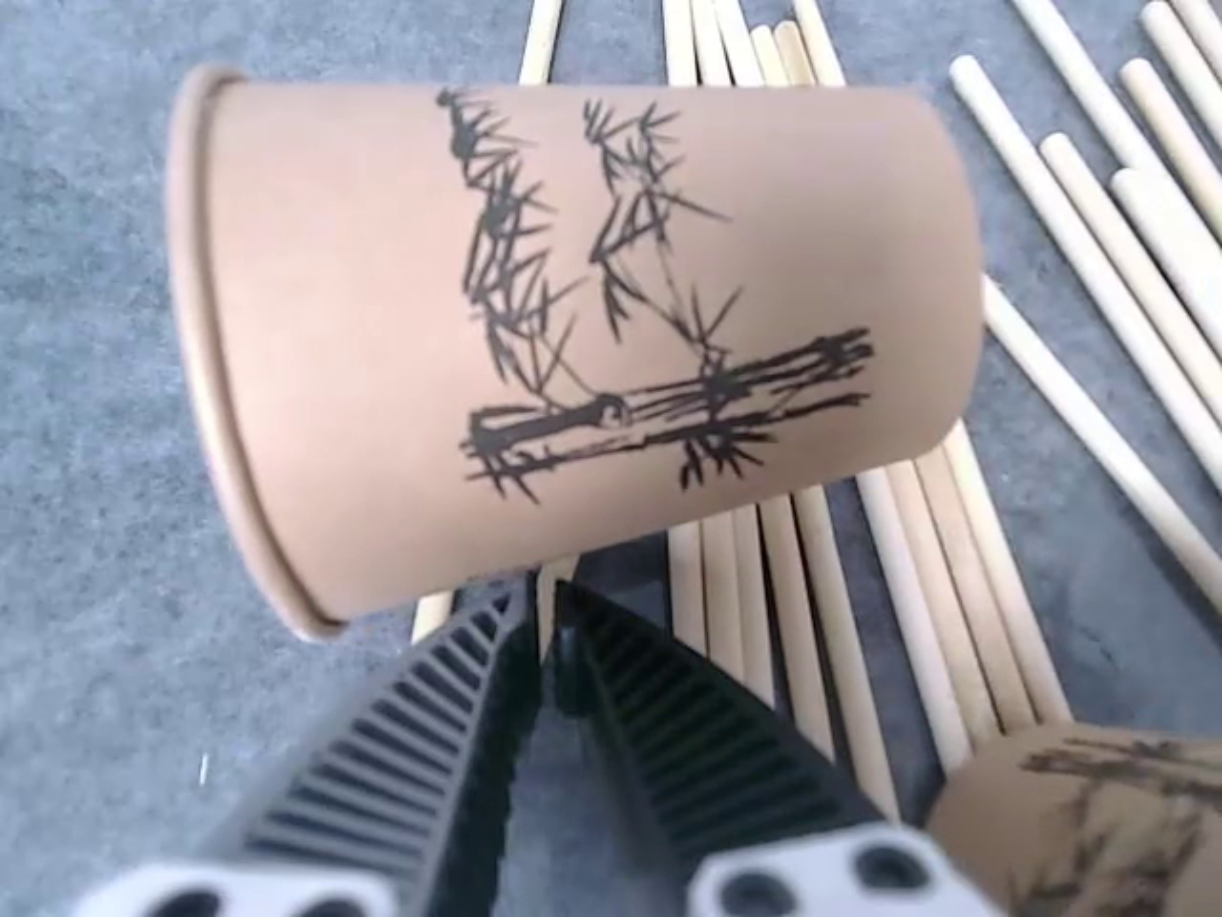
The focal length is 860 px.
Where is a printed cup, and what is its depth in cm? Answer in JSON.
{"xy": [571, 325], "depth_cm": 8.2}
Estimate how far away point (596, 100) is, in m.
0.090
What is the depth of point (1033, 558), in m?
0.159
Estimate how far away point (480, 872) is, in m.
0.090
